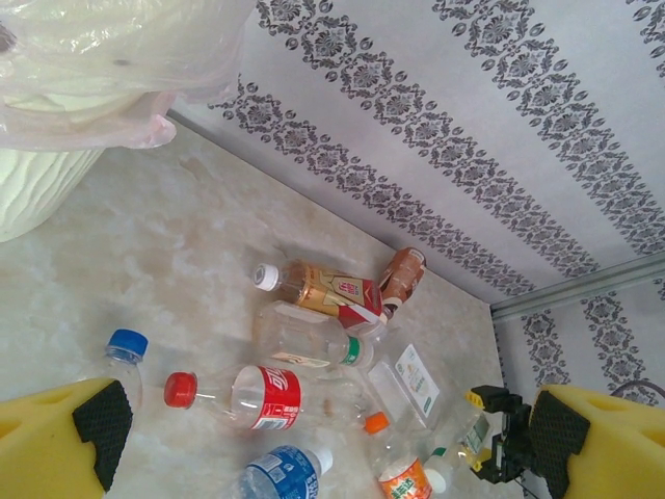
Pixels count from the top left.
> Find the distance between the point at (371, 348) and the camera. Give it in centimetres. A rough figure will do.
Approximately 54 cm.
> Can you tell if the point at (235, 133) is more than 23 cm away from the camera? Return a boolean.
True
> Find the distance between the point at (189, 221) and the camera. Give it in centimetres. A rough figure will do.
Approximately 48 cm.
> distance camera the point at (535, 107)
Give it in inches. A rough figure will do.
Approximately 20 in.
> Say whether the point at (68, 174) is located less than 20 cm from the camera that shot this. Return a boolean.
False
